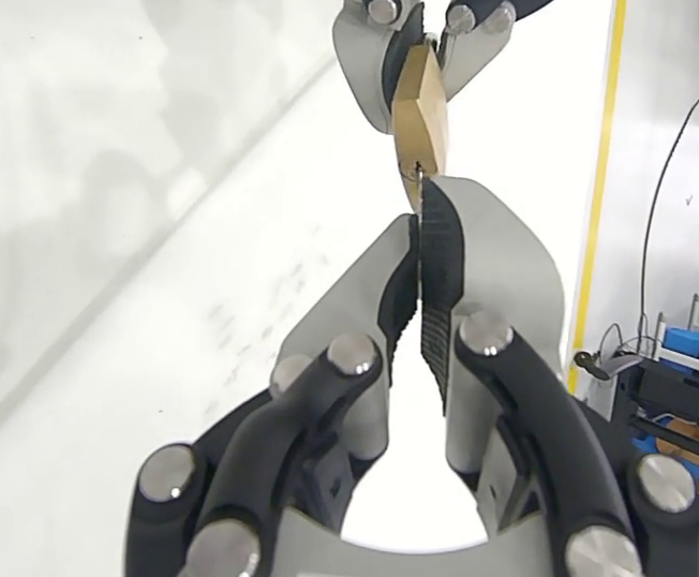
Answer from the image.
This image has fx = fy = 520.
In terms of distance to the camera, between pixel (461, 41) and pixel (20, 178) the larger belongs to pixel (20, 178).
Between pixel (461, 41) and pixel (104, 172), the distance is 15.5 centimetres.
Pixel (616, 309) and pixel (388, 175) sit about 247.3 centimetres from each other.
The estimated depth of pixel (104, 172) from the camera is 21.5 centimetres.
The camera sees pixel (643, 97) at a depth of 204.3 centimetres.
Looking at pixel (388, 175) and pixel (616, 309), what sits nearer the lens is pixel (388, 175).
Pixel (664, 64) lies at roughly 208.7 centimetres from the camera.
